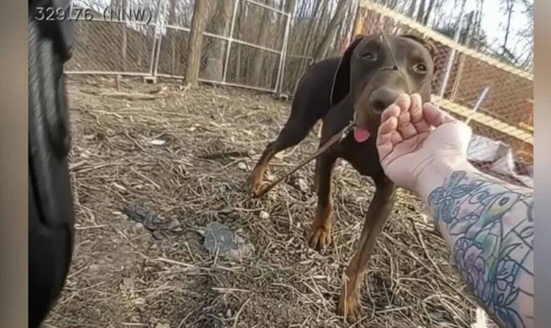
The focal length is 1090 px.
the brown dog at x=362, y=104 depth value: 2.9 m
